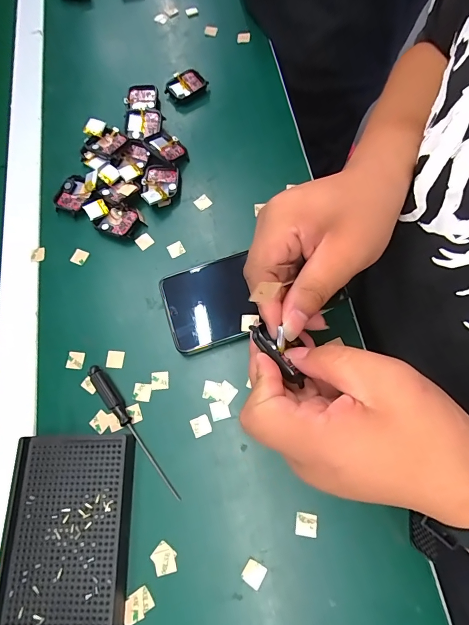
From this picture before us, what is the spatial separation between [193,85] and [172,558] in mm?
487

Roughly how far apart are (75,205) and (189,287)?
165mm

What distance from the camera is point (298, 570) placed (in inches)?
10.64

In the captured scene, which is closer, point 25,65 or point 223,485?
point 223,485

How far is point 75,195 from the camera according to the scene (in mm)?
382

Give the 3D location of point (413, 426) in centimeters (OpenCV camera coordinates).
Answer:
(8.5, 5.4, 17.3)

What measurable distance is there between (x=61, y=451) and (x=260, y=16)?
55.8cm

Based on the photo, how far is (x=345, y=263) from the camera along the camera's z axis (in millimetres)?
222

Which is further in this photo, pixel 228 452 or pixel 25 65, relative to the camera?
pixel 25 65

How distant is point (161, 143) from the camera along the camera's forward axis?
0.392 meters

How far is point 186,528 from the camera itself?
0.284 m

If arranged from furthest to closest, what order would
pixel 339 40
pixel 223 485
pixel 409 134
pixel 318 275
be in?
pixel 339 40 > pixel 223 485 > pixel 409 134 > pixel 318 275

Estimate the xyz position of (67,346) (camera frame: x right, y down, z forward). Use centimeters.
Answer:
(-15.9, 3.2, 33.6)

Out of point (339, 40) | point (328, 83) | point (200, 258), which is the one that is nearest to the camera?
point (200, 258)

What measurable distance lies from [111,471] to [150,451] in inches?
1.30

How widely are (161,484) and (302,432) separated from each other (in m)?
0.171

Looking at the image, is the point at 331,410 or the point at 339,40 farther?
the point at 339,40

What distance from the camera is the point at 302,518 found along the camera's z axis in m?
0.282

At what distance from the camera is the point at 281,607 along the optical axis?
0.264m

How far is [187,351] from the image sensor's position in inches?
12.37

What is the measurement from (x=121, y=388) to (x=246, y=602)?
0.189 metres

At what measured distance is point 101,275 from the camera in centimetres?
36.0

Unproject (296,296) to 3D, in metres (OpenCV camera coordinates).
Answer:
(0.038, -0.010, 0.222)
